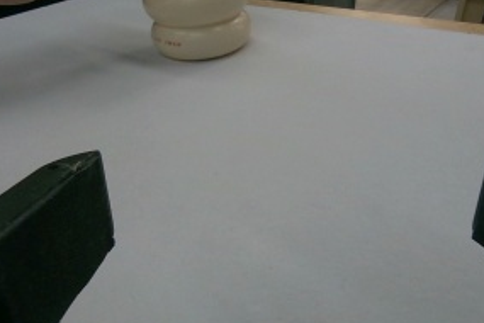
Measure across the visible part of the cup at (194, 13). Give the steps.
Physical span ≈ 9.5 cm
Endpoints: (148, 13), (247, 13)
Span in the image = 247 − 148 = 99 px
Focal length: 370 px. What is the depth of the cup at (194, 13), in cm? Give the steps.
Depth = focal length × physical span ÷ span in the image = 370 × 9.5 ÷ 99 = 35.5 cm
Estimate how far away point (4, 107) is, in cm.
31.6
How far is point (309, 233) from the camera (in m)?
0.181
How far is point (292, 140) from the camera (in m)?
0.246
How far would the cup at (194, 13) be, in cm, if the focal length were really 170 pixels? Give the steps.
Depth = focal length × physical span ÷ span in the image = 170 × 9.5 ÷ 99 = 16.3 cm
